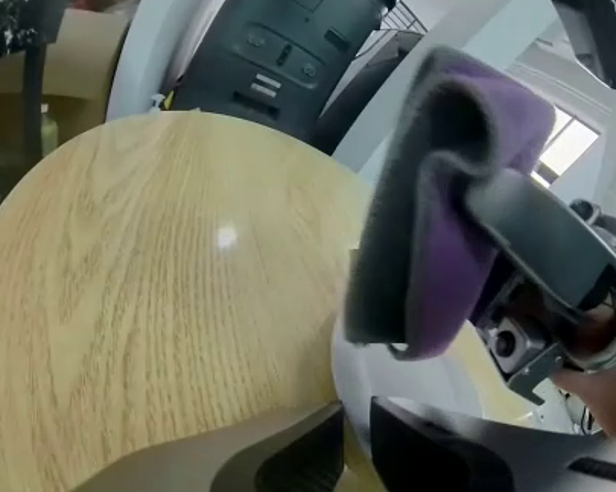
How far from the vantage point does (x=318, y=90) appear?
87.8cm

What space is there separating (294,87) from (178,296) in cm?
97.0

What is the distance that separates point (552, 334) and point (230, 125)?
0.391 metres

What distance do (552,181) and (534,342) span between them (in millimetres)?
5823

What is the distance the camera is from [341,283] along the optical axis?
177 millimetres

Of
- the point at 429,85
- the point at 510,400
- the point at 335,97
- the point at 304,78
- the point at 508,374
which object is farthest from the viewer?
the point at 335,97

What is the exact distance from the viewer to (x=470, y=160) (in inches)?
2.51

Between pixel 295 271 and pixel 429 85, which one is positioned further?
pixel 295 271

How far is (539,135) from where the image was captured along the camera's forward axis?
0.059 meters

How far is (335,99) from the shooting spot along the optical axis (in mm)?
1174

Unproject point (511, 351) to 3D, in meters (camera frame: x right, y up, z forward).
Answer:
(0.126, -0.064, 0.097)

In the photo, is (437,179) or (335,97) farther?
(335,97)

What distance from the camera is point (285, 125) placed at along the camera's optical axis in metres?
0.950

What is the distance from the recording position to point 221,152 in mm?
228

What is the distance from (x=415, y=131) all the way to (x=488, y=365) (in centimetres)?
29.7

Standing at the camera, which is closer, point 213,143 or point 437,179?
point 437,179

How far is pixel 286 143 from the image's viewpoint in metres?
0.365

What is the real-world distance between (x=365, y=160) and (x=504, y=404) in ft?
2.626

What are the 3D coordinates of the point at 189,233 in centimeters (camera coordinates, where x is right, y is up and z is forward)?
(-7.1, 0.9, 13.7)

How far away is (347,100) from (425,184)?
49.99 inches

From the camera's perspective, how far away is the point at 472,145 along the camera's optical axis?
0.064 metres

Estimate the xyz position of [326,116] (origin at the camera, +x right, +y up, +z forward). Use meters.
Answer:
(0.076, 0.714, 1.203)

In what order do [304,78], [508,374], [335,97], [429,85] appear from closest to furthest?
[429,85] < [508,374] < [304,78] < [335,97]
